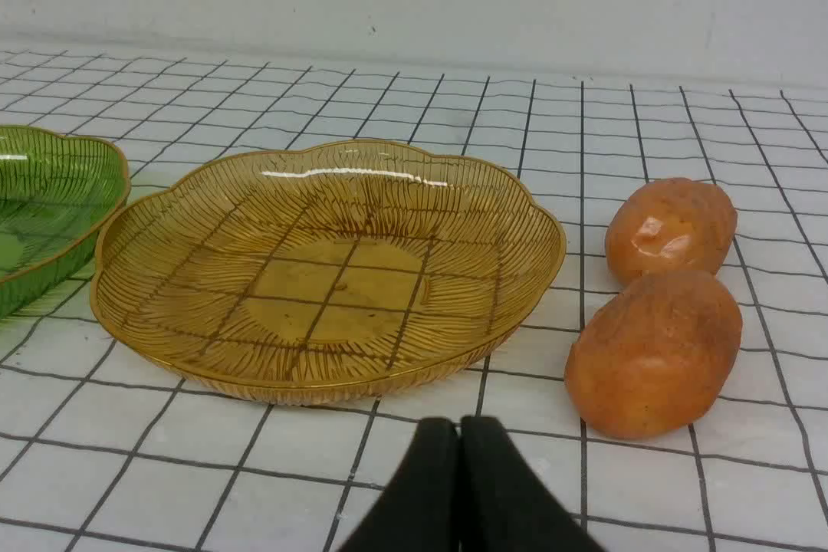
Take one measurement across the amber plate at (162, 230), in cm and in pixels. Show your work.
Physical size ≈ 24.9 cm
Opposite edges: (90, 302), (566, 243)
Apparent size = √((566 - 90)² + (302 - 243)²) = 480 px
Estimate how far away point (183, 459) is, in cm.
30.8
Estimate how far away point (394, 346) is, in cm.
37.0
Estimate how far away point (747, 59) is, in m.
0.711
